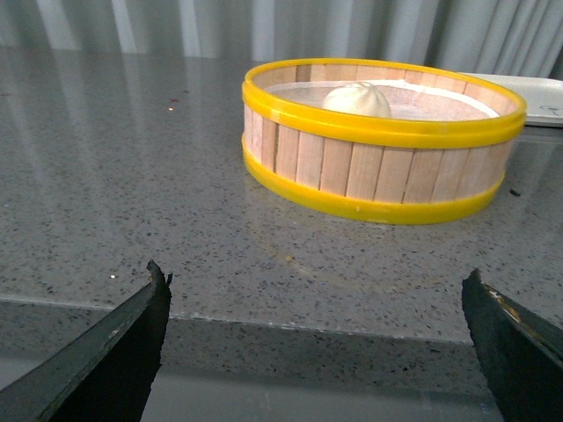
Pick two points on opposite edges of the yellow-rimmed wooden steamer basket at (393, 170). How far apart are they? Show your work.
True size ≈ 18.7 cm
Opposite edges: (244, 126), (508, 156)
Size in pixels = √((508 - 244)² + (156 - 126)²) = 266 px
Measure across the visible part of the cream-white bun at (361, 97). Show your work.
True size ≈ 4.6 cm
Opposite edges: (329, 94), (386, 101)
Size in pixels = √((386 - 329)² + (101 - 94)²) = 57 px
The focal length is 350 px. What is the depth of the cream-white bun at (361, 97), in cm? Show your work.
Distance from the camera = focal length × true size / size in pixels = 350 × 4.6 / 57 = 28.2 cm
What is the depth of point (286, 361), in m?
0.167
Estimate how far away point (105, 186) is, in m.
0.256
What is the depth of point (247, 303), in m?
0.168
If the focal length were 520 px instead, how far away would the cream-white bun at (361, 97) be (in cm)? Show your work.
Distance from the camera = focal length × true size / size in pixels = 520 × 4.6 / 57 = 42.0 cm
